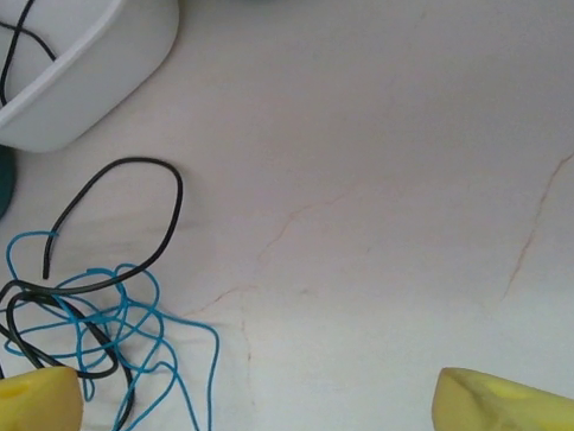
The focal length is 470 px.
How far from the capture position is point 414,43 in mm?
234

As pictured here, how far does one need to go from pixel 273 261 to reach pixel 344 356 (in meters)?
0.058

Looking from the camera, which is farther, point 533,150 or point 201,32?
point 201,32

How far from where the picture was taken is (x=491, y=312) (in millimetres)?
205

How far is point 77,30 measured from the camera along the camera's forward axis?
1.007 ft

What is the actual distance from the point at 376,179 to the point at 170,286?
0.414 ft

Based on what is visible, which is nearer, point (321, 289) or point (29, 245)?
point (321, 289)

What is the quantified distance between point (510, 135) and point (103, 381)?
250mm

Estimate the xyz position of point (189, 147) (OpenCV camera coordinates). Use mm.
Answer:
(-57, -39, 268)

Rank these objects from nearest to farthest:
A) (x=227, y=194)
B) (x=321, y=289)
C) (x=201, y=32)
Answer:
(x=321, y=289)
(x=227, y=194)
(x=201, y=32)

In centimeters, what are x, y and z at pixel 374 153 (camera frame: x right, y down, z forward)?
(4.2, -3.0, 23.2)

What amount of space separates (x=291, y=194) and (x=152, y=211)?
85 mm

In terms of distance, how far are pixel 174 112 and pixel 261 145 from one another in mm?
62

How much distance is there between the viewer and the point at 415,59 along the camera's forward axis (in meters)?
0.233

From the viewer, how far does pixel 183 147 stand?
0.882 ft

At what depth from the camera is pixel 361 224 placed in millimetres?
229

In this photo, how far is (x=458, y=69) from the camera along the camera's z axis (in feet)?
0.740

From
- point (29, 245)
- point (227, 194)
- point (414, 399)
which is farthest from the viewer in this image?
point (29, 245)

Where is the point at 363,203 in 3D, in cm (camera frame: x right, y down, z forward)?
(3.7, -0.6, 23.0)

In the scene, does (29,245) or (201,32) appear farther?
(29,245)

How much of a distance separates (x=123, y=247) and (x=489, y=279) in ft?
0.643

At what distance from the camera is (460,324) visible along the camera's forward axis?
8.20 inches

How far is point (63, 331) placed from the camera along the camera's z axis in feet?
0.911
